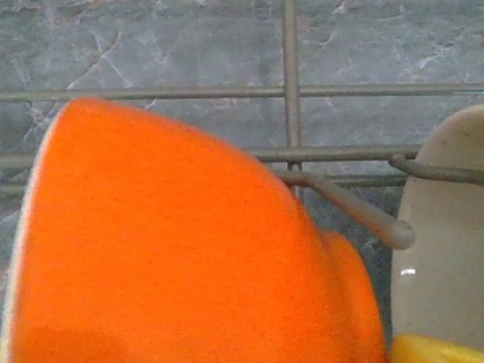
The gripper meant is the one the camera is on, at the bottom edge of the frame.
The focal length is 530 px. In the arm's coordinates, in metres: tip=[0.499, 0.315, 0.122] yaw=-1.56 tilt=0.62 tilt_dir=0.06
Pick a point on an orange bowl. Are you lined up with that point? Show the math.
Orange bowl: pixel (178, 316)
Going straight down, the gripper lands at: (212, 361)
Offset right in the image ≈ -0.004 m
Offset up in the image ≈ 0.011 m
Image right, in the arm's axes = (cos(yaw), sin(yaw)) = (cos(-1.56), sin(-1.56)) = (0.011, -1.000)
Image up, in the arm's axes = (-sin(yaw), cos(yaw)) = (1.000, 0.011)
Move = offset right × image right + offset up × image up = -0.004 × (0.011, -1.000) + 0.011 × (1.000, 0.011) = (0.011, 0.004) m
New position = tip + move = (0.499, 0.315) + (0.011, 0.004) = (0.510, 0.319) m
Distance to move = √(0.011² + 0.004²) = 0.012 m
Lined up (within 0.02 m)? 0.012 < 0.02, so yes
